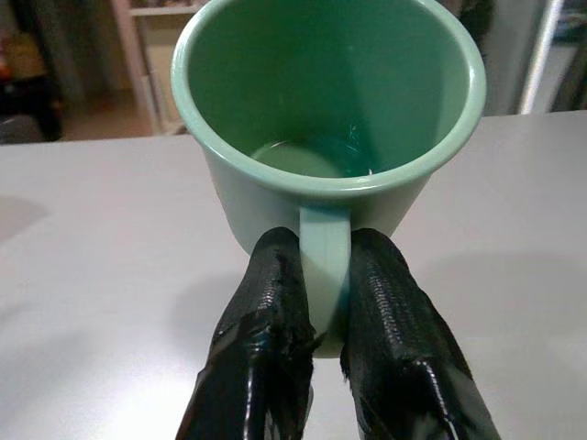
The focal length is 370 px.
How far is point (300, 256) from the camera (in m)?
0.08
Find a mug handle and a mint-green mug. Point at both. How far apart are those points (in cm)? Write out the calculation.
Mug handle: at (325, 226), depth ≈ 8.2 cm
Mint-green mug: at (325, 107), depth ≈ 16.2 cm
Offset across the image ≈ 5.0 cm
Depth offset = 16.2 - 8.2 = 8.0 cm
Straight-line distance = √(offset across the image² + depth offset²) = √(5.0² + 8.0²) = 9.4 cm
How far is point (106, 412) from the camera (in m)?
0.22
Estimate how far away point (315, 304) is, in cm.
7.9
